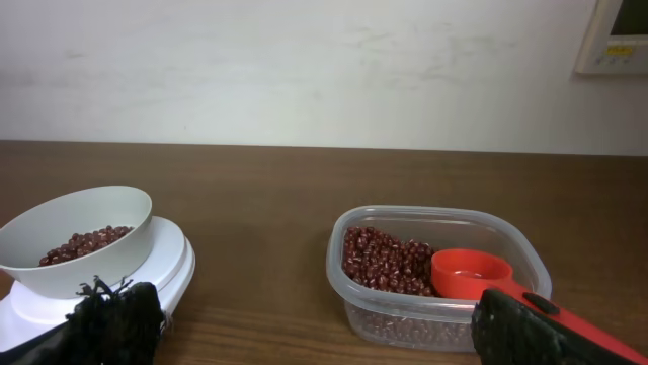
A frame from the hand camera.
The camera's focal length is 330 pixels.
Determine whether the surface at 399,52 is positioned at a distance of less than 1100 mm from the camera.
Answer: yes
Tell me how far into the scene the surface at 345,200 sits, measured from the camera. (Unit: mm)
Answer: about 464 mm
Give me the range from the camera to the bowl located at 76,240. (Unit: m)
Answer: about 0.321 m
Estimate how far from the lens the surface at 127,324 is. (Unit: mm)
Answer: about 79 mm
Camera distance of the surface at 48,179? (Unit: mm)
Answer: about 533 mm
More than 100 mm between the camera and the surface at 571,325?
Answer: yes
